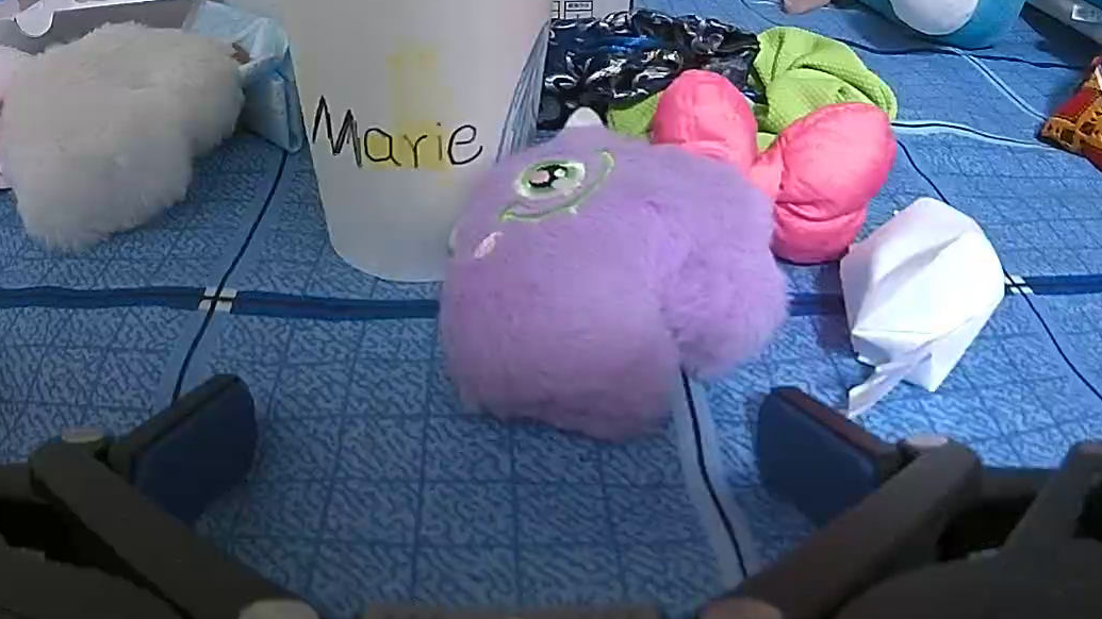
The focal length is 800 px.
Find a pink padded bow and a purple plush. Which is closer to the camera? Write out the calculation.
Pink padded bow: at (800, 163), depth ≈ 18.6 cm
Purple plush: at (608, 290), depth ≈ 14.6 cm
Comparison: 14.6 < 18.6
Closer to the camera: purple plush
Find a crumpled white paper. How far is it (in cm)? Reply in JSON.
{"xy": [922, 285], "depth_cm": 14.8}
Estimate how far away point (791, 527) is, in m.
0.129
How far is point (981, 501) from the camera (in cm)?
7.4
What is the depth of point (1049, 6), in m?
0.425
